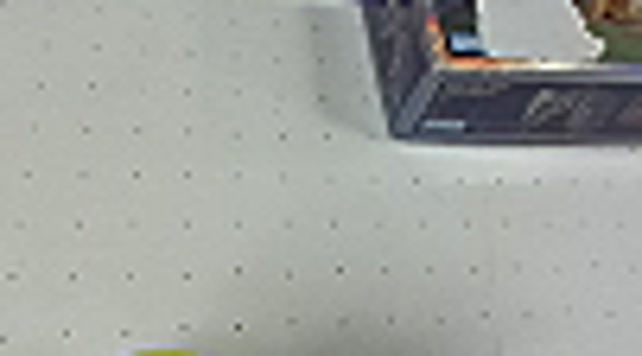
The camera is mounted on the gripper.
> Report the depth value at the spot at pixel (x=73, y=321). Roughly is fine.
It's about 0.26 m away.
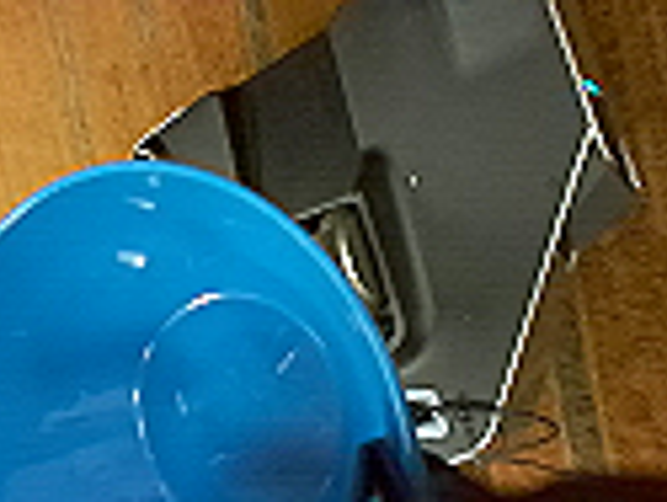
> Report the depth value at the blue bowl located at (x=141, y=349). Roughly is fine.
It's about 0.20 m away.
